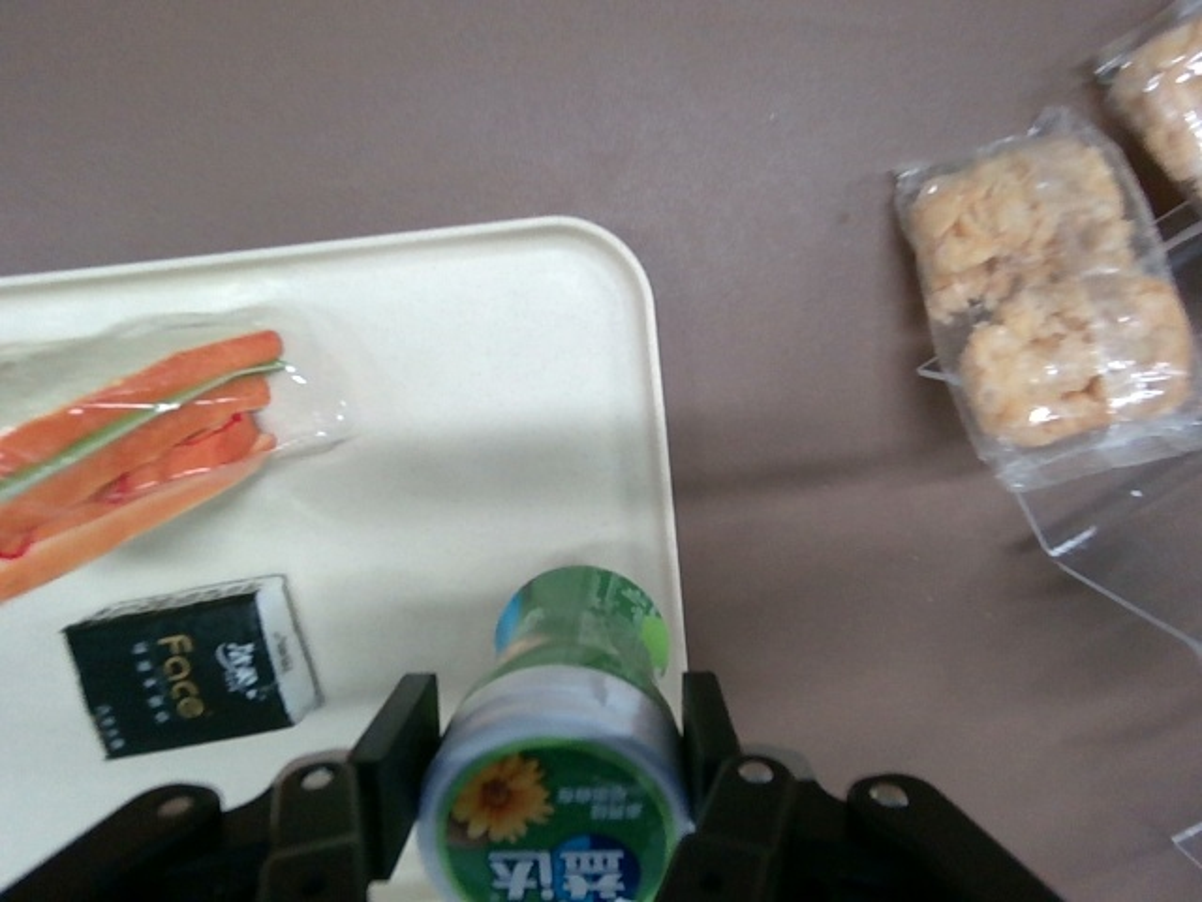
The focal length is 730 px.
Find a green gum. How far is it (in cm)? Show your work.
Location: (556, 754)
Endpoints: (446, 733), (677, 733)
Size in pixels = 677 - 446 = 231 px
True size ≈ 4.5 cm
Depth = focal length × true size / size in pixels = 730 × 4.5 / 231 = 14.2 cm
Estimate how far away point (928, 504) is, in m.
0.280
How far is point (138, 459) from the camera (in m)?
0.215
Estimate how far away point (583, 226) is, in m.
0.251
